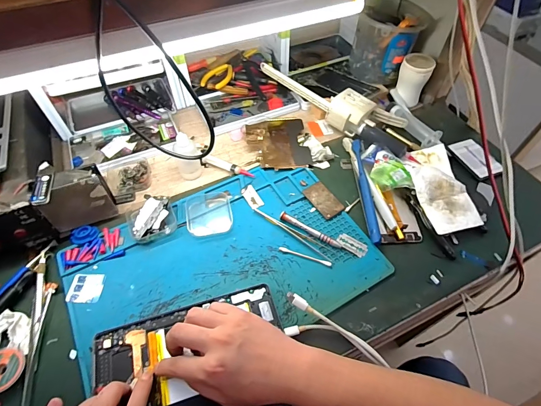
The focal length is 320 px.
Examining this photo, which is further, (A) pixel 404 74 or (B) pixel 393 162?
(A) pixel 404 74

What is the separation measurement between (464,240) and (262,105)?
0.415 m

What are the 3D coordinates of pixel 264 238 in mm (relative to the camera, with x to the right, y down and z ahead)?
(-9, 49, 450)

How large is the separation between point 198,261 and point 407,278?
27.4 centimetres

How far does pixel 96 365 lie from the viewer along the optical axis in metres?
0.352

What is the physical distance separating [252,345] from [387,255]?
226mm

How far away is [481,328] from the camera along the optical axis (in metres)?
1.309

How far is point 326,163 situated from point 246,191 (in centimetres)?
14.5

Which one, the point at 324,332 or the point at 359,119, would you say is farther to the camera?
the point at 359,119

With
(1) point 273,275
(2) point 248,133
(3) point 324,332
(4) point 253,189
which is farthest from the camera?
(2) point 248,133

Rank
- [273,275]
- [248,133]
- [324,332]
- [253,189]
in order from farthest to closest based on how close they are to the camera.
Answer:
[248,133], [253,189], [273,275], [324,332]

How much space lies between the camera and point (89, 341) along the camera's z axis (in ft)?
1.209

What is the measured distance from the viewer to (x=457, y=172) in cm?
51.7

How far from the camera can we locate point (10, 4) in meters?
0.262

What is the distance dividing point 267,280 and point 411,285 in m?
0.184

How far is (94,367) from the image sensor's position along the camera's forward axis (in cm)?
35.2

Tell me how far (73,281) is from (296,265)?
286 mm

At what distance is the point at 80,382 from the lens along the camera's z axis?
349 mm

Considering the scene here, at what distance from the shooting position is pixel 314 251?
44.0 centimetres

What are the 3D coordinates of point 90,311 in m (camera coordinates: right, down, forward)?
(-0.218, 0.131, 0.392)

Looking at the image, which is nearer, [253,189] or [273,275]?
[273,275]

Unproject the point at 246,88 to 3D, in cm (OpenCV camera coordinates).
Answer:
(-4.6, -22.2, 62.8)

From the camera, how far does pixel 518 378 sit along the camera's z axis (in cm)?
119.7
